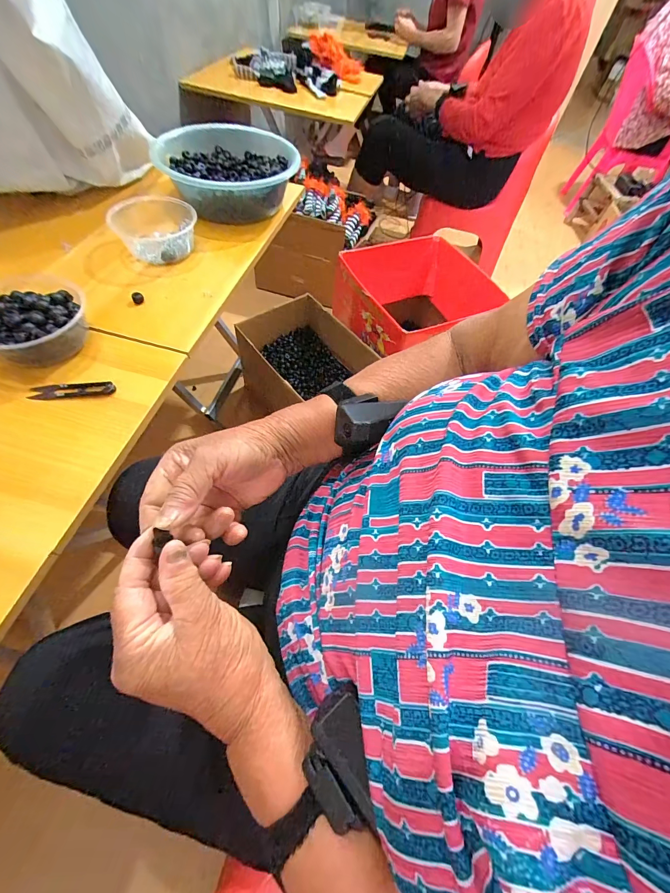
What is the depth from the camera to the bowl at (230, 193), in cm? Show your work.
Edges: (149, 151), (299, 168)
Real span across the line of sight ≈ 30.4 cm
Span in the image = √((299 - 149)² + (168 - 151)²) = 151 px
Focal length ≈ 340 px
Depth = focal length × real span / span in the image = 340 × 30.4 / 151 = 68.5 cm
